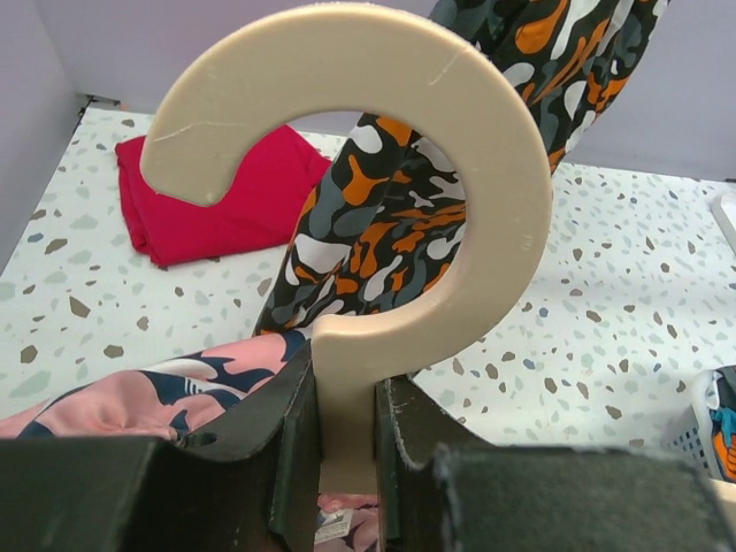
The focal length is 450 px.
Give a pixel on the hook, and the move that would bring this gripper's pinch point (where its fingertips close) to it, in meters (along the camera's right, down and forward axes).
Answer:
(460, 105), offset (0.022, -0.053, -0.074)

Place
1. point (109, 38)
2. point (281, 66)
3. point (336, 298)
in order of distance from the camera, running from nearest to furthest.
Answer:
point (281, 66) → point (336, 298) → point (109, 38)

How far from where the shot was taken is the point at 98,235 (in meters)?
0.521

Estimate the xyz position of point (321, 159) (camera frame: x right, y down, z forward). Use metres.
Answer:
(-0.076, -0.170, 0.633)

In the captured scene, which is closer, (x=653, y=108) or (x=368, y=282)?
(x=368, y=282)

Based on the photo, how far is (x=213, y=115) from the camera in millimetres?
76

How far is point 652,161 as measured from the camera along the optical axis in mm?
794

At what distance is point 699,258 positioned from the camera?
0.683 m

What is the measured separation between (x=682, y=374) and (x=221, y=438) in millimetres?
639

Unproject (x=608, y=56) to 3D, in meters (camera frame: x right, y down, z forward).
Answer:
(0.191, -0.182, 0.363)

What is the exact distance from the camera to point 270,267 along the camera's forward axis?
536 millimetres

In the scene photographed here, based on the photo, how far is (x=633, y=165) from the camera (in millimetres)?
799

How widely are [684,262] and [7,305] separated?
2.867 ft

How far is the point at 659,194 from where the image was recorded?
29.68 inches

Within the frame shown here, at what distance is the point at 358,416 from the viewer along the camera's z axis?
11.2 centimetres

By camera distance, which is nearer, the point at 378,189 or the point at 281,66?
the point at 281,66

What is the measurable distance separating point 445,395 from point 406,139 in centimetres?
32.8

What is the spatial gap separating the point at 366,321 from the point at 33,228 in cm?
56.9
